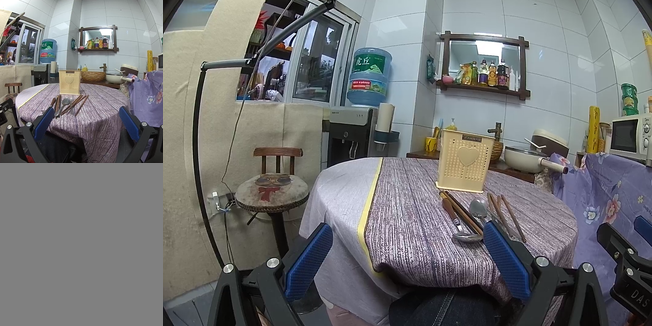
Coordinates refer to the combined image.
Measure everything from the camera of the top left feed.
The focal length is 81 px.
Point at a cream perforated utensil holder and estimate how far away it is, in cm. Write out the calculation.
Position in the image: (69, 82)
Opposite edges: (59, 82), (80, 82)
Size in pixels = 80 − 59 = 21 px
True size ≈ 13.0 cm
Distance = focal length × true size ÷ size in pixels = 81 × 13.0 ÷ 21 = 50.1 cm
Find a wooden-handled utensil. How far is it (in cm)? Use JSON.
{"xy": [53, 101], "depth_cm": 35.1}
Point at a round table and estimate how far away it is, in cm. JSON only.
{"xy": [99, 117], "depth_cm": 25.2}
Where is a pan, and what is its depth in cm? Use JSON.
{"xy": [115, 78], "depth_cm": 93.7}
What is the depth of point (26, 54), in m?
0.972
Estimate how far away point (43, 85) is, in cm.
73.8
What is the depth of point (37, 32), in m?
1.033
